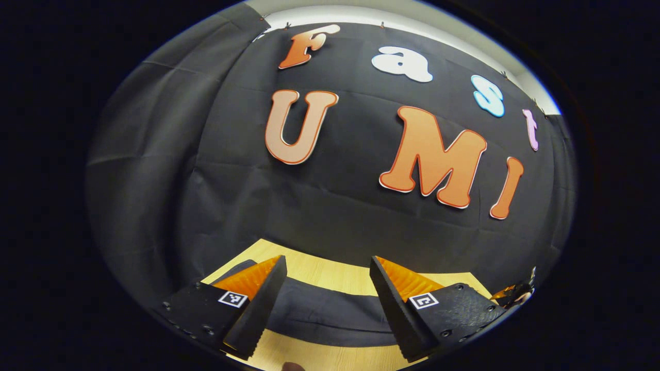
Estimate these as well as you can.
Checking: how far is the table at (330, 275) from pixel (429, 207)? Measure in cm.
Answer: 47.2 cm
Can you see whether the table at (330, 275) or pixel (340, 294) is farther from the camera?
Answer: The table at (330, 275)
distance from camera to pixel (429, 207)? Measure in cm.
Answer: 50.7 cm
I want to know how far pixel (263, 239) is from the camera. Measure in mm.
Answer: 727 mm
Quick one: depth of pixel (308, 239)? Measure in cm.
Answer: 66.1 cm
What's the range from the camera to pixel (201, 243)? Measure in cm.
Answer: 59.1 cm
